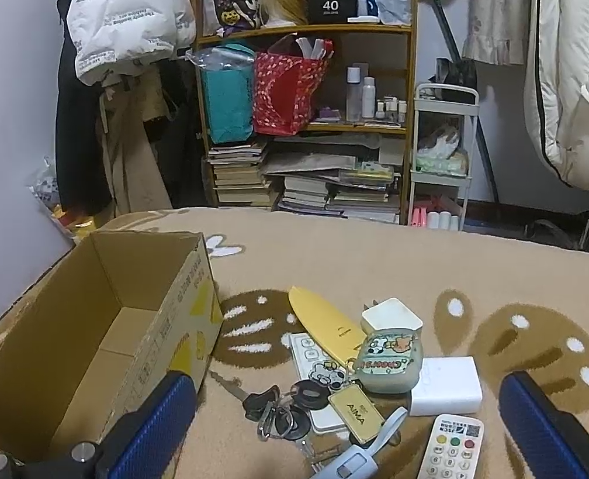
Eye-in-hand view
Point to the keys, then give the depth in centimeters. column 285, row 405, 29.4 cm
Can the camera see the gold tag right now? Yes
So how far away from us is pixel column 154, row 112 in this picture (centimeters)? Just the number. 114.8
